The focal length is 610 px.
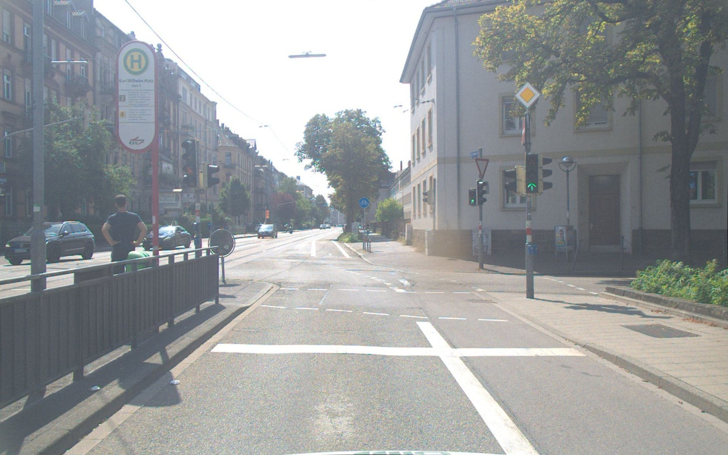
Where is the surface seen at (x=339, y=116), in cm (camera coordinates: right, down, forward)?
(-336, -1116, 6682)

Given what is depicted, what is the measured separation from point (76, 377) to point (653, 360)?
5.93m

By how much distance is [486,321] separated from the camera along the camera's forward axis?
10257mm

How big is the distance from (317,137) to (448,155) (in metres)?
44.5

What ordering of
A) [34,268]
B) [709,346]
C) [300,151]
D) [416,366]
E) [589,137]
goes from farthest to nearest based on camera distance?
[300,151], [589,137], [709,346], [416,366], [34,268]

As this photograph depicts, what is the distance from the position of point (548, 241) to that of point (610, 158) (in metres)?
3.97

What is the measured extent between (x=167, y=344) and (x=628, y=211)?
21283mm

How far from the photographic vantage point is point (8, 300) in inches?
171

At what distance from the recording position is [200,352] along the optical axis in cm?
722

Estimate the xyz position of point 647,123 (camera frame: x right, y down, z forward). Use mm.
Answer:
(10785, -3704, 23821)

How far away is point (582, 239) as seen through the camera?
2516cm

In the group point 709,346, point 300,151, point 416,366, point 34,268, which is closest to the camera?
point 34,268

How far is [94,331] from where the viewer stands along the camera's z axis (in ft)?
18.9

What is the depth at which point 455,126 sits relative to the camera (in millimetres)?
26786

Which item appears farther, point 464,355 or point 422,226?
point 422,226

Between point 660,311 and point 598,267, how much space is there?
32.1ft

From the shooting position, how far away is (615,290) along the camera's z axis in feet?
42.9

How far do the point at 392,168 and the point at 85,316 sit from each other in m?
62.3

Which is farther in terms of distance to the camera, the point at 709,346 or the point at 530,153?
the point at 530,153

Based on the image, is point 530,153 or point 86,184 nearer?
point 530,153

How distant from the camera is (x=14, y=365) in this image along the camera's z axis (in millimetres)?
4426

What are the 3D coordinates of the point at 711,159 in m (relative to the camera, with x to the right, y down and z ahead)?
(12.65, -2.27, 22.70)

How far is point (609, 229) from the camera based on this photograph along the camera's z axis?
82.5 feet
